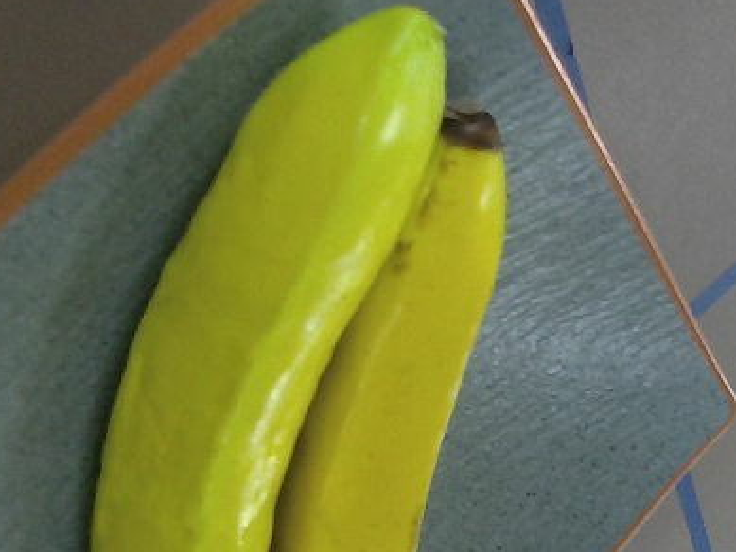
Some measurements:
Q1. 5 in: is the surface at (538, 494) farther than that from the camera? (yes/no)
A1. yes

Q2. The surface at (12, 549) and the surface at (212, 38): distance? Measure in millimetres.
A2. About 105 mm apart.

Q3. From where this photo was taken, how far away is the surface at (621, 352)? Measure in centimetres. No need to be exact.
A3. I'd estimate 26 cm.

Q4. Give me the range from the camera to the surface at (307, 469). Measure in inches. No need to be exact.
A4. Roughly 7 in.

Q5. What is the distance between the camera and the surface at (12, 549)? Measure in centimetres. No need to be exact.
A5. Roughly 18 cm from the viewpoint.

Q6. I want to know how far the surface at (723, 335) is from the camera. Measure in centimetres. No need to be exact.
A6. Close to 37 cm.

